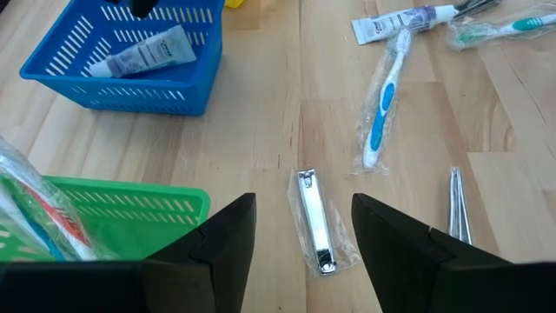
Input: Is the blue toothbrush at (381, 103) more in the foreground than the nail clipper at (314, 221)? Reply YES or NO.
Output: NO
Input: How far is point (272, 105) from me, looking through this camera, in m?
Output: 0.270
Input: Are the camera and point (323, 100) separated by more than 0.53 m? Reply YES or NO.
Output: NO
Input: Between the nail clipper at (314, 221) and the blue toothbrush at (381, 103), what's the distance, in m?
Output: 0.125
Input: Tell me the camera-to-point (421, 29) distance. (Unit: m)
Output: 0.300
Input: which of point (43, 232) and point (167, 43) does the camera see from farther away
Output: point (167, 43)
